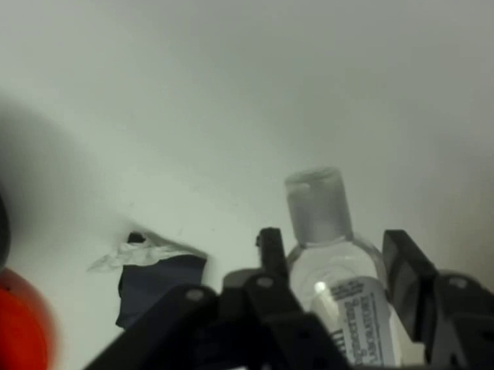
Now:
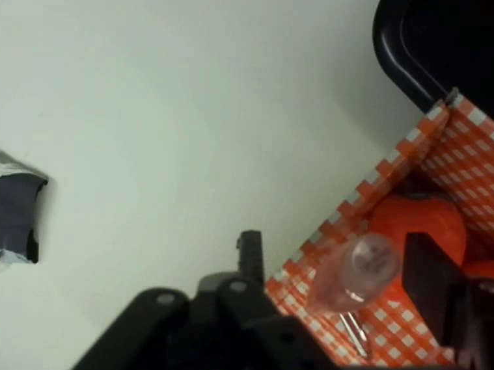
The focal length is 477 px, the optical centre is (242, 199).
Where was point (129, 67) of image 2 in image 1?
[296, 132]
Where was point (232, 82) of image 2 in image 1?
[415, 139]
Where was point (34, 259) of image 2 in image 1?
hidden
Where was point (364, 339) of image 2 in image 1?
out of view
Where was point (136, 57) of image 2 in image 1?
[304, 121]
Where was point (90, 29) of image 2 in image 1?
[248, 95]
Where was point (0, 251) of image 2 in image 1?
hidden
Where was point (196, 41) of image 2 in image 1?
[372, 99]
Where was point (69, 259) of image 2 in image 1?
hidden
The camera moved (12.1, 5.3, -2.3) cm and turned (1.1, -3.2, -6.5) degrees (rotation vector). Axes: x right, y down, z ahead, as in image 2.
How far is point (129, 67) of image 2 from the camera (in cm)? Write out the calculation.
Match in image 1: (296, 132)
Lens distortion: small
With the camera's turn undone = (296, 132) rotated by (-1.1, 3.2, 6.5) degrees = (330, 149)
Shift in x = 330 − 129 = 201 px
Pixels from centre = 330 − 242 = 88 px
Depth = (focal length × move right − pixels from centre × move ahead) ÷ shift = (477 × 12.1 − 88 × (-2.3)) ÷ 201 = (5771.7 − (-202.4)) ÷ 201 = 5974.1 ÷ 201 = 29.7 cm
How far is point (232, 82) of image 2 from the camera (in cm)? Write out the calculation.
Match in image 1: (415, 139)
Lens distortion: small
With the camera's turn undone = (415, 139) rotated by (-1.1, 3.2, 6.5) degrees = (451, 169)
Shift in x = 451 − 232 = 219 px
Pixels from centre = 451 − 242 = 209 px
Depth = (focal length × move right − pixels from centre × move ahead) ÷ shift = (477 × 12.1 − 209 × (-2.3)) ÷ 219 = (5771.7 − (-480.7)) ÷ 219 = 6252.4 ÷ 219 = 28.5 cm
